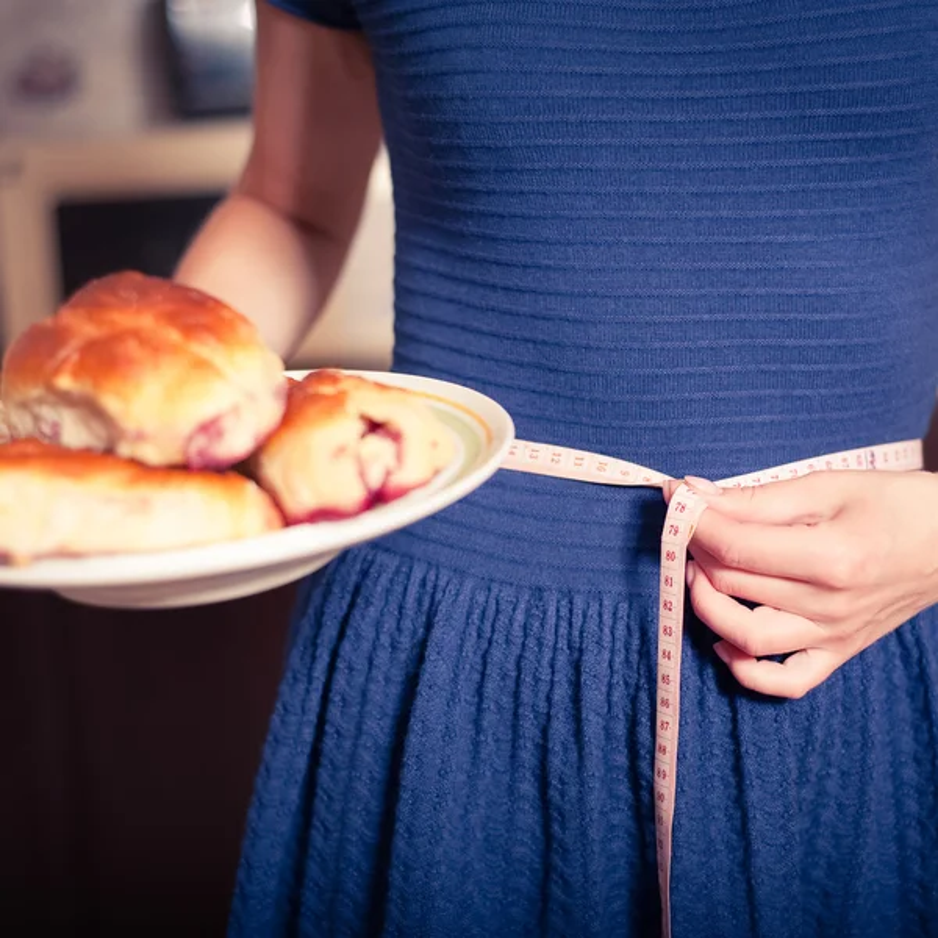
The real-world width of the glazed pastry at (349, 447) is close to 7.0cm.
